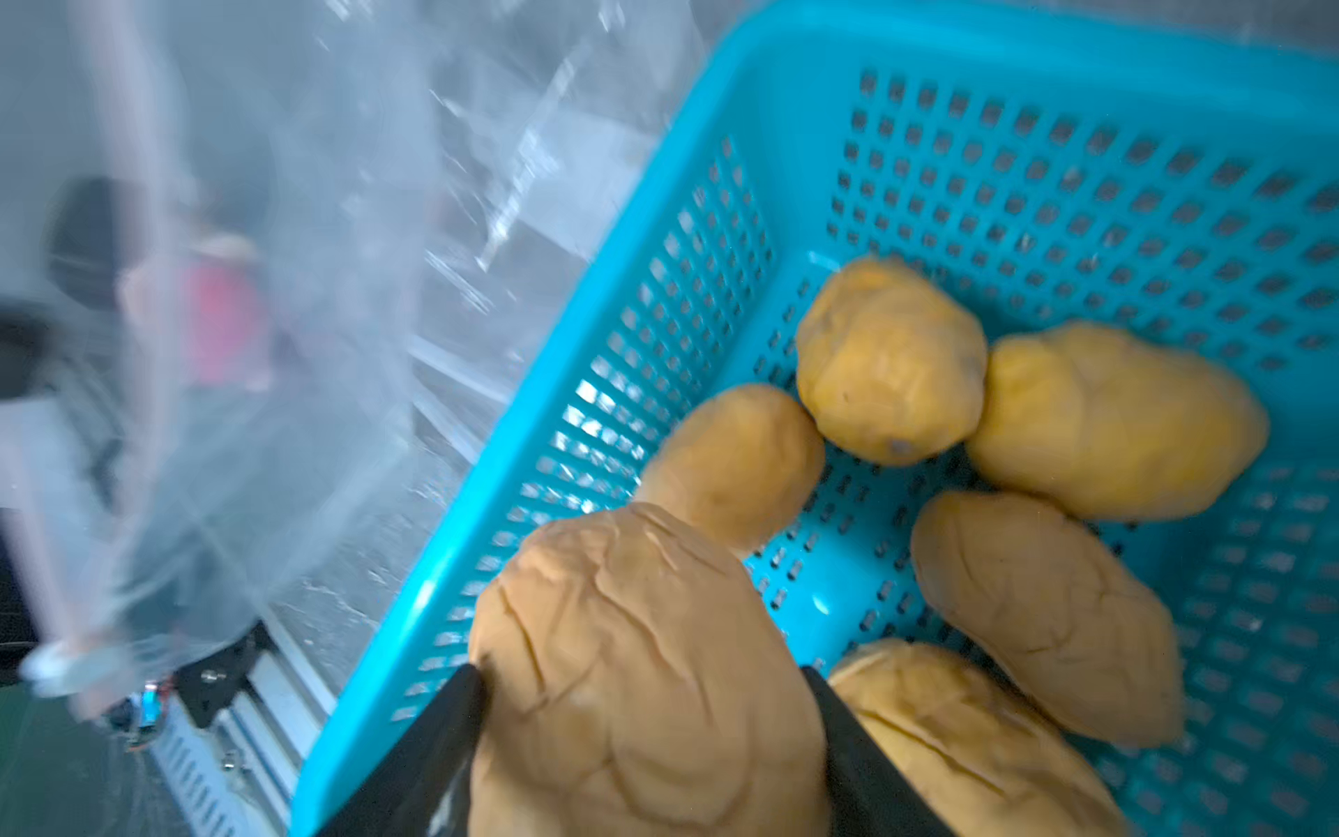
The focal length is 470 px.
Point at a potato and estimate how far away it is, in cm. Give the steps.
Pixel: (1020, 577)
Edge pixels: (1006, 671), (1113, 556)
Apparent size = sqrt((1113 - 1006)^2 + (671 - 556)^2) = 157 px
Physical size: about 4.8 cm
Distance = focal length * physical size / apparent size = 470 * 4.8 / 157 = 14.4 cm
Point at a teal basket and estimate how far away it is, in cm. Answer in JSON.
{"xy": [1090, 169], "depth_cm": 14.9}
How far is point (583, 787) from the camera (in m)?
0.07
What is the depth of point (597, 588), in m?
0.09
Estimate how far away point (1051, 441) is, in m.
0.16
